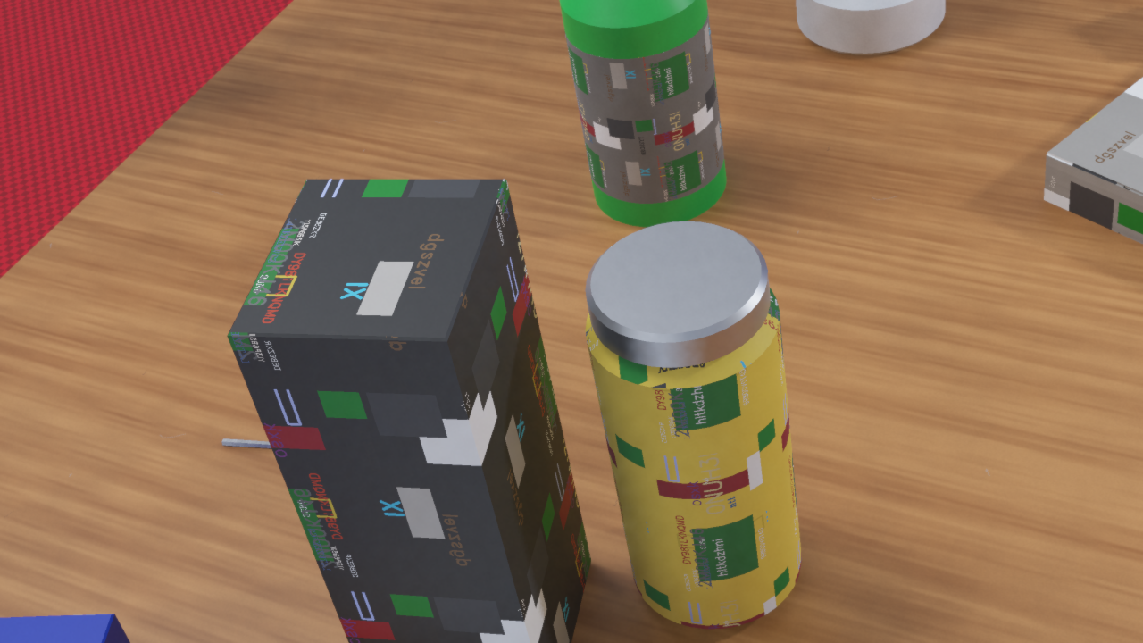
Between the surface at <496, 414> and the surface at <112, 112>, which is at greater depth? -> the surface at <112, 112>
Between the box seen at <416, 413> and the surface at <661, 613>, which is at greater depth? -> the surface at <661, 613>
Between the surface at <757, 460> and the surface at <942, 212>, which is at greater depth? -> the surface at <942, 212>
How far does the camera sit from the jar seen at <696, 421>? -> approx. 53.7 cm
